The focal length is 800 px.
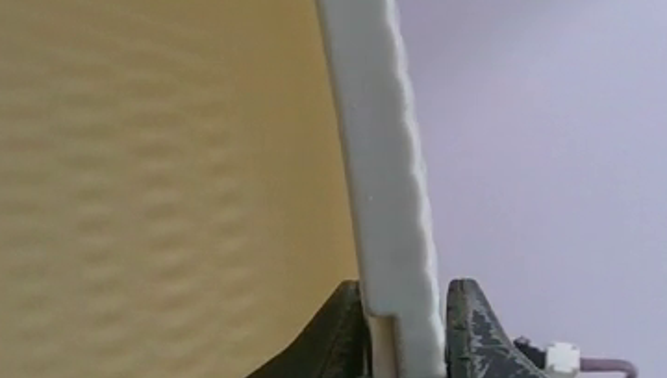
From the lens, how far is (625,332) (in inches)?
27.63

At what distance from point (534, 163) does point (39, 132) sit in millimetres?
527

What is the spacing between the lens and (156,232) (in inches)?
9.27

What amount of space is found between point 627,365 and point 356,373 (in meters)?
0.663

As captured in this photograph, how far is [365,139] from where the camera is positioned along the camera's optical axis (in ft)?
0.352

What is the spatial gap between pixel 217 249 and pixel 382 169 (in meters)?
0.133

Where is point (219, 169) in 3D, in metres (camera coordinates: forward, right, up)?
(0.234, -0.031, 0.006)

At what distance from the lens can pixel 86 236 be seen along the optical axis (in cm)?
23.8

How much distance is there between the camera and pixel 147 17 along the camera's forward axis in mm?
238

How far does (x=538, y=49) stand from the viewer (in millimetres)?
698

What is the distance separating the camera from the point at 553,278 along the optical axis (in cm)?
69.7

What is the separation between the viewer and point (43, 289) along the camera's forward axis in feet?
0.779

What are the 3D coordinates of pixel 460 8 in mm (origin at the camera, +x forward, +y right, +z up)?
(692, 113, 160)

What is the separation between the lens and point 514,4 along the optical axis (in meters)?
0.695

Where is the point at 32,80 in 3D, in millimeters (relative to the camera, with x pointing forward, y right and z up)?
(240, -83, 31)

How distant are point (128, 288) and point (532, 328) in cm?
52.7

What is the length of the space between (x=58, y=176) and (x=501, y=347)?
0.169 m
